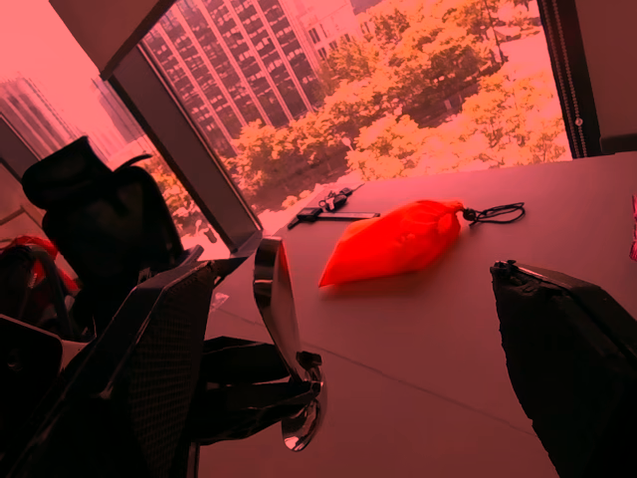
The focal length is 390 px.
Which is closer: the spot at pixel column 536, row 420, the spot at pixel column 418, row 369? The spot at pixel column 536, row 420.
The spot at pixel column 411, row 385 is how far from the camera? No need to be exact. About 37 centimetres.
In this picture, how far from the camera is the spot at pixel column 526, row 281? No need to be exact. About 9 centimetres.
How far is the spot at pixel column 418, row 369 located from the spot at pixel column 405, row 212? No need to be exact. About 20 centimetres.
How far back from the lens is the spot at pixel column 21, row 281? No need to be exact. About 16 centimetres.
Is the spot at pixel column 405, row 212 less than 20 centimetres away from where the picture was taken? No.
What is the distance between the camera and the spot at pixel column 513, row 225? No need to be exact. About 48 centimetres.
